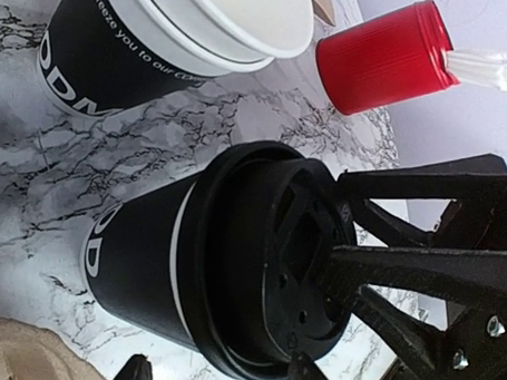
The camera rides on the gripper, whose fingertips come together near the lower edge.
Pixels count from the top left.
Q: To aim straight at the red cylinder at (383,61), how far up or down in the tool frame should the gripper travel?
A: About 44 mm up.
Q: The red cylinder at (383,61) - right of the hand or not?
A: yes
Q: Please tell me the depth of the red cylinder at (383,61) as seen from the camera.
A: Roughly 375 mm from the viewpoint.
